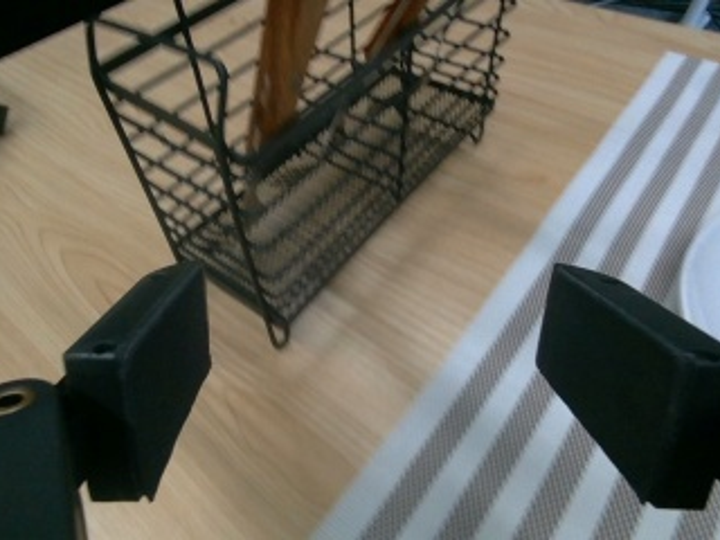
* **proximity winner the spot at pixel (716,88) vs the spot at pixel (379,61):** The spot at pixel (379,61).
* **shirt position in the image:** Not found.
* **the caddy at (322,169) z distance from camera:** 0.323 m.
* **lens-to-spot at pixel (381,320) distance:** 0.250 m.
